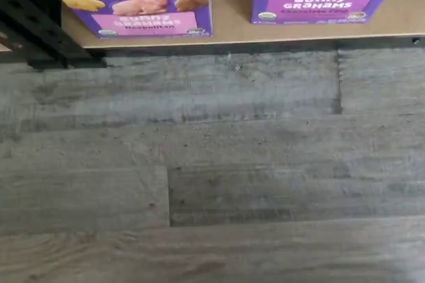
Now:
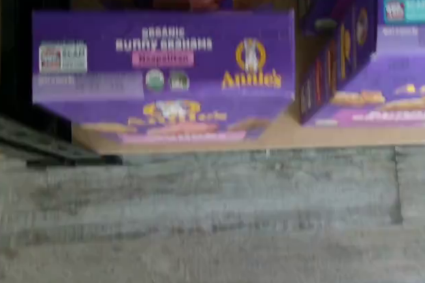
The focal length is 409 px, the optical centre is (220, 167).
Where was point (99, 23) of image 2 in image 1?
out of view
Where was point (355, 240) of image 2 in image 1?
[301, 127]
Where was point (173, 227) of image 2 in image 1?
[149, 118]
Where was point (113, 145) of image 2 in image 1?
[95, 36]
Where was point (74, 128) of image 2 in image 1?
[64, 23]
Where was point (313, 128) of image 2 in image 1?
[260, 25]
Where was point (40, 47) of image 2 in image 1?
out of view
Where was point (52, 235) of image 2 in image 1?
[50, 124]
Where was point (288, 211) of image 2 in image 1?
[245, 104]
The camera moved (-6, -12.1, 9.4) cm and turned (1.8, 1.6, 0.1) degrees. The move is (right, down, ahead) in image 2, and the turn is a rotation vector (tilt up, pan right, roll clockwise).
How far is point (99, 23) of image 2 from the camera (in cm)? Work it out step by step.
Same point in image 1: out of view, so can't triangulate
Estimated depth ≈ 21.5 cm
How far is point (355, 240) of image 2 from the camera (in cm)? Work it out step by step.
Same point in image 1: (301, 127)
Lens distortion: small
Without the rotation = (301, 127) rotated by (-1.8, -1.6, -0.1) degrees = (289, 140)
Parallax in y = 140 − 240 = -100 px
Pixels from centre = 140 − 167 = -27 px
Depth = (focal length × move down − pixels from centre × move ahead) / parallax = (409 × (-12.1) − (-27) × 9.4) / (-100) = (-4948.9 − (-253.8)) / (-100) = -4695.1 / (-100) = 47.0 cm
